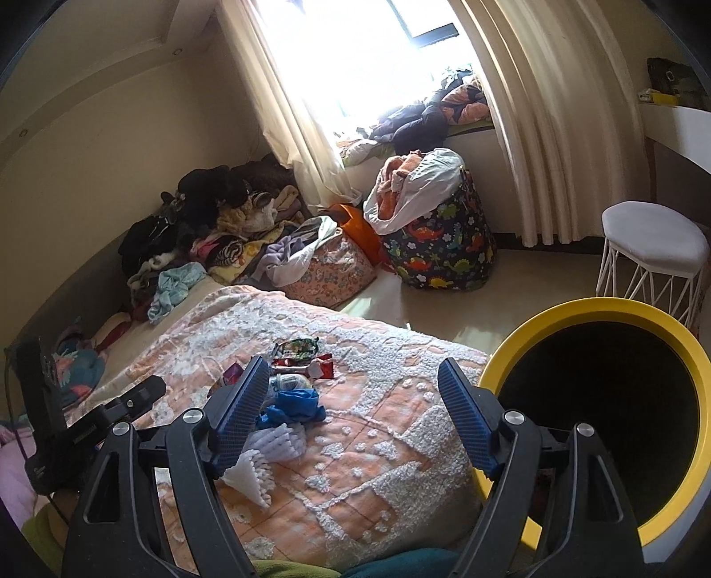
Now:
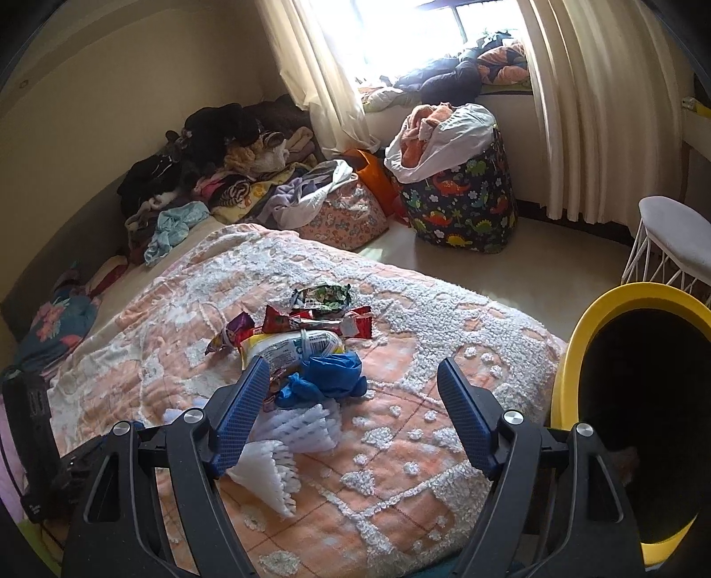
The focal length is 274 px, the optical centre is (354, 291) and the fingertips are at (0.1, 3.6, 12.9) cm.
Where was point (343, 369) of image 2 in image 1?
[301, 399]
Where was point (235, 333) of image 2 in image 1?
[229, 379]
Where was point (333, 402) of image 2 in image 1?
[298, 424]
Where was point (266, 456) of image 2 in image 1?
[247, 460]
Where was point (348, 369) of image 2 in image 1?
[306, 399]
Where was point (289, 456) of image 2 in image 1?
[265, 462]
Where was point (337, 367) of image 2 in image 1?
[296, 397]
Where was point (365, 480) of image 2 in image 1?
[322, 481]
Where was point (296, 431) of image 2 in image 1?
[269, 443]
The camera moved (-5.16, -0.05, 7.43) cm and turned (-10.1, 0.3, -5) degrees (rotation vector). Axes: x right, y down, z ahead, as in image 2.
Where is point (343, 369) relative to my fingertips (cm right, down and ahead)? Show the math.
Match in image 1: (301, 399)
Lens distortion: too large to triangulate
Estimated depth ≈ 19.3 cm
Right of the camera = (x − centre x) × depth / focal length = (343 − 354) × 19.3 / 274 = -0.8 cm
Down from the camera = (y − centre y) × depth / focal length = (369 − 291) × 19.3 / 274 = 5.5 cm
Offset = (right, down, depth) − fingertips = (-0.8, 5.5, 19.3) − (0.1, 3.6, 12.9) = (-0.9, 1.9, 6.4) cm
Is that point where the fingertips would close? no
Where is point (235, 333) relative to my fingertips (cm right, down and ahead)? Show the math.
Match in image 1: (229, 379)
Lens distortion: too large to triangulate
Estimated depth ≈ 29.1 cm
Right of the camera ≈ -13.7 cm
Down from the camera ≈ 4.8 cm
Offset = (right, down, depth) − fingertips = (-13.7, 4.8, 29.1) − (0.1, 3.6, 12.9) = (-13.8, 1.2, 16.2) cm
Is that point where the fingertips would close? no
